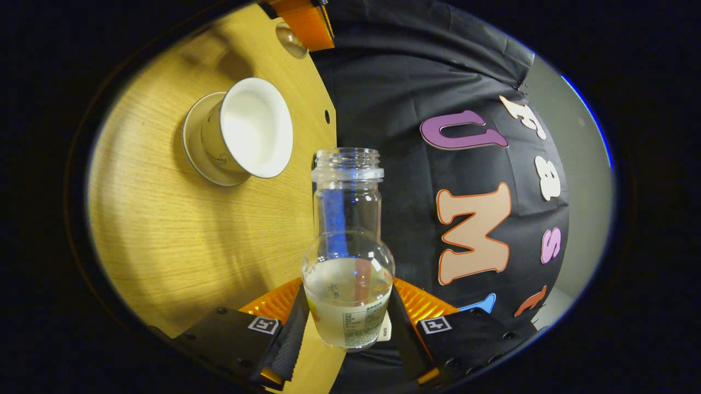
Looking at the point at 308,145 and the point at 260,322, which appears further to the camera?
the point at 308,145

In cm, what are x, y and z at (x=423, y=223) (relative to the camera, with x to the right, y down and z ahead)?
(23.6, 8.3, 53.5)

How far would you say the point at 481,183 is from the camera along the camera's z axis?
1.646ft

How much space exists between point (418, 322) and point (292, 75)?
1.759 feet

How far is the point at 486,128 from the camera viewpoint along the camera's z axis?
0.52m

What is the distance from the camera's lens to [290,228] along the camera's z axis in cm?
28.8

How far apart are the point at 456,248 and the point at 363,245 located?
21.25 inches

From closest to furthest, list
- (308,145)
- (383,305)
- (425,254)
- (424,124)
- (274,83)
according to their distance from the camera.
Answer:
(383,305)
(274,83)
(308,145)
(425,254)
(424,124)

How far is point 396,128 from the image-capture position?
618 millimetres

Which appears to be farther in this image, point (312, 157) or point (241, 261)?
point (312, 157)

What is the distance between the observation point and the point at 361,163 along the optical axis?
3.59 inches

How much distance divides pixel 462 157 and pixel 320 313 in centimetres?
67.1

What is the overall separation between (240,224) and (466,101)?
0.98 meters

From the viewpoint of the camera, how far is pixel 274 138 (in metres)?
0.15

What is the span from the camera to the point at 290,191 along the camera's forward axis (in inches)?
12.09

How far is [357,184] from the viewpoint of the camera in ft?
0.30

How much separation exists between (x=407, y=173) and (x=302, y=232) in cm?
42.4

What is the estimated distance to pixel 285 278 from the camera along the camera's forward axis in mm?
235

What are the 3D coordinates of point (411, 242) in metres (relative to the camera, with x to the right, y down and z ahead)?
(0.195, 0.152, 0.535)

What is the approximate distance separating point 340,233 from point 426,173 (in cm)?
55.2

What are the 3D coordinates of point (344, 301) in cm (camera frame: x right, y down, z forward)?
(-0.4, 6.9, 8.9)

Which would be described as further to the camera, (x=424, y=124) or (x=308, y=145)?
(x=424, y=124)

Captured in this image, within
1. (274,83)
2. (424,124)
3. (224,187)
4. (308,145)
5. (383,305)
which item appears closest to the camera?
(383,305)
